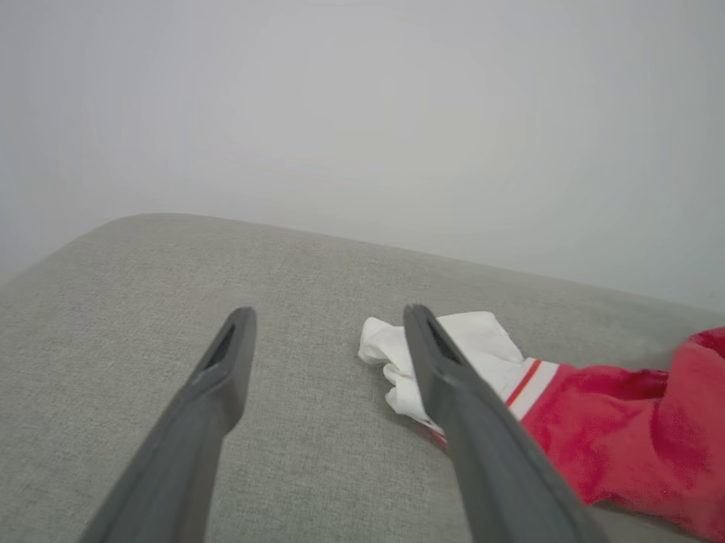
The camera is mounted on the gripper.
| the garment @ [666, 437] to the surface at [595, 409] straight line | 35 mm |
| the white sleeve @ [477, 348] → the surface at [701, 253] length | 580 mm |
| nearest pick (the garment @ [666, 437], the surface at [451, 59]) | The garment @ [666, 437] |
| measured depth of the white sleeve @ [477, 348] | 263 mm |
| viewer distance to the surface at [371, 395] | 256 mm |
